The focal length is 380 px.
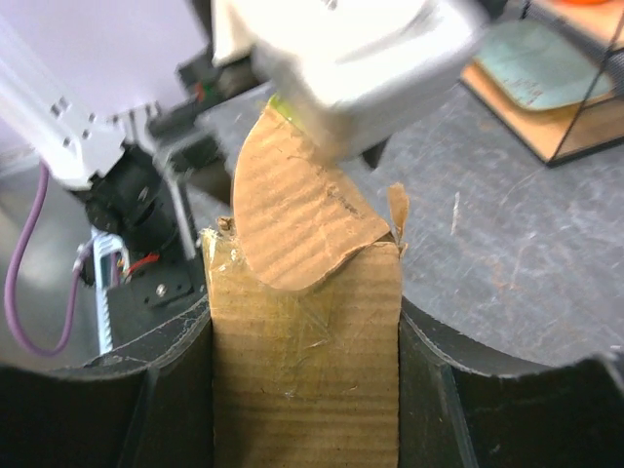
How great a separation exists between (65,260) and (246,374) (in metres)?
0.51

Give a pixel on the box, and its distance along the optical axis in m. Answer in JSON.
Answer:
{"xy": [303, 361], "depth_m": 0.099}

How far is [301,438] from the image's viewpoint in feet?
0.34

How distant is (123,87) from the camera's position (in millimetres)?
648

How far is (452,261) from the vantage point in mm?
437

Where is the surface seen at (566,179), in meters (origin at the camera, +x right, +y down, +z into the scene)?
(0.328, -0.070, 0.482)

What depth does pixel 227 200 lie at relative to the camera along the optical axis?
0.19m

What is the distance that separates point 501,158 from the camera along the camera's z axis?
0.52 meters

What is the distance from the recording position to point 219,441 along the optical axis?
0.10 metres

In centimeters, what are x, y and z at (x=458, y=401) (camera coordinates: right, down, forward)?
(2.9, 3.2, 7.3)

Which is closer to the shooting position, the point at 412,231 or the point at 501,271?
the point at 501,271

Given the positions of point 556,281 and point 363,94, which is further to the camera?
point 556,281

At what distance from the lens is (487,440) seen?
6.2cm

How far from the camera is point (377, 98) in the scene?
78 millimetres

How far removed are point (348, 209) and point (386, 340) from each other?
36 millimetres

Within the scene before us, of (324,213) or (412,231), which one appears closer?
(324,213)

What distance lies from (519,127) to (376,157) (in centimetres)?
38.1

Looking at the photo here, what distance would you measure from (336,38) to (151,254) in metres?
0.45
